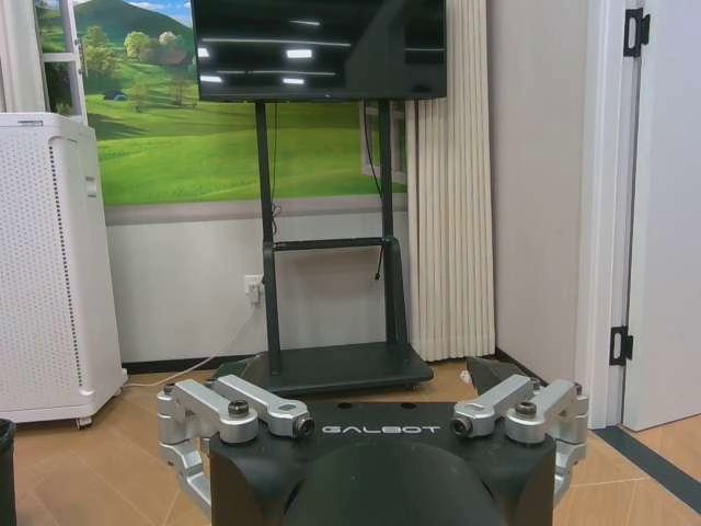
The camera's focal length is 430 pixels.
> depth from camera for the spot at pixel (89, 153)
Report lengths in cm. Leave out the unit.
153.4
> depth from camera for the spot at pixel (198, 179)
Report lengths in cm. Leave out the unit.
188.6
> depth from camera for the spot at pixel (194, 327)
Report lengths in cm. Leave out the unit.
197.7
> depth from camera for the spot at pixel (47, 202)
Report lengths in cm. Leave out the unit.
134.8
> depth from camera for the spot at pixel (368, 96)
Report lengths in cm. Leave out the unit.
169.1
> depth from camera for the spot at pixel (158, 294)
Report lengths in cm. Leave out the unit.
194.0
